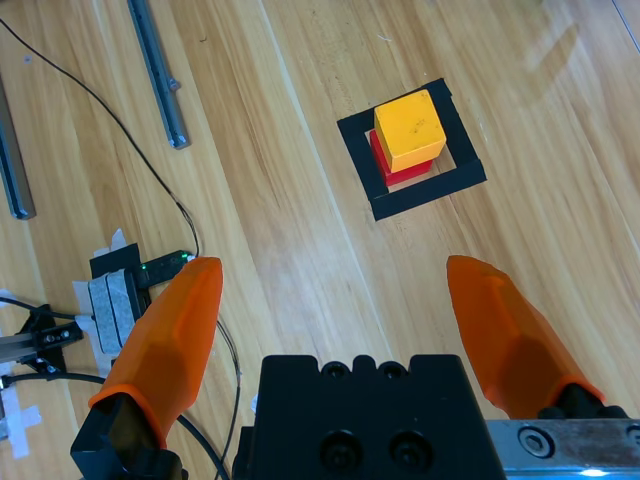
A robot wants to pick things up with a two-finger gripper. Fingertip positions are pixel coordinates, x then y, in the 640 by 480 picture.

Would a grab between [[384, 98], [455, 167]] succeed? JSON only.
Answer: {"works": true}

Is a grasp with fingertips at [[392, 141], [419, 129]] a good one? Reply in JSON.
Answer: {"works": false, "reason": "too_narrow"}

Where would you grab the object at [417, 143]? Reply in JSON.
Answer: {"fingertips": [[367, 153], [446, 125]]}

